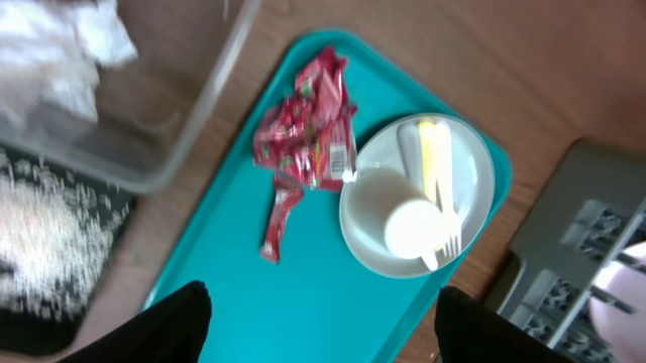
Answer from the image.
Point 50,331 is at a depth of 30.5 centimetres.
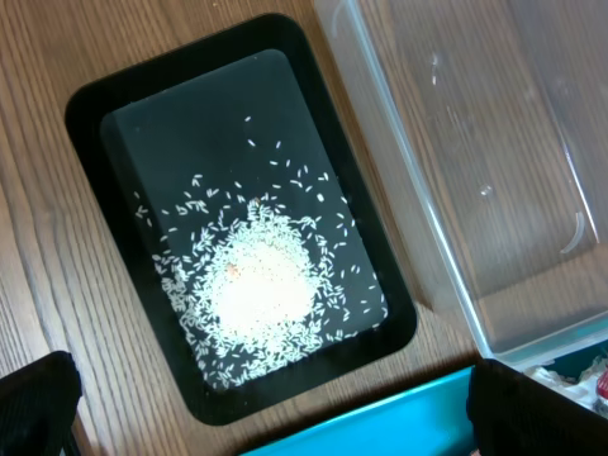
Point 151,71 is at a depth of 30.2 centimetres.
